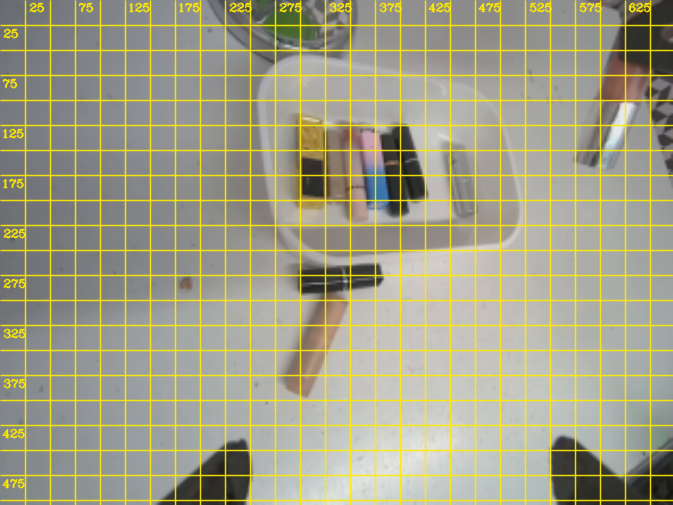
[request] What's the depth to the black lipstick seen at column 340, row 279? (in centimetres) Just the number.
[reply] 29.0
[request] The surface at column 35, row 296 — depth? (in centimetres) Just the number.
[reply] 26.0
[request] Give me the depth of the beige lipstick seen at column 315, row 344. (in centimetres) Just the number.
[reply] 28.1
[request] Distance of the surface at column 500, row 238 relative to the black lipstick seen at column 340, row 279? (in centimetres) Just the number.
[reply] 17.0
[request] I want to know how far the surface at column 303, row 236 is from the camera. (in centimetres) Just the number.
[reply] 31.2
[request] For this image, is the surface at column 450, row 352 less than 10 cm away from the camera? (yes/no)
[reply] no
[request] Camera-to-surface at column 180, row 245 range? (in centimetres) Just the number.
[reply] 28.9
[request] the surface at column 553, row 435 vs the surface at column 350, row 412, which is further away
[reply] surface at column 553, row 435
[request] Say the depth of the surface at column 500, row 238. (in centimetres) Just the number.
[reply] 30.8
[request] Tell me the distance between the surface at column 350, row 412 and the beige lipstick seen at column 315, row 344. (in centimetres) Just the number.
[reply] 6.9
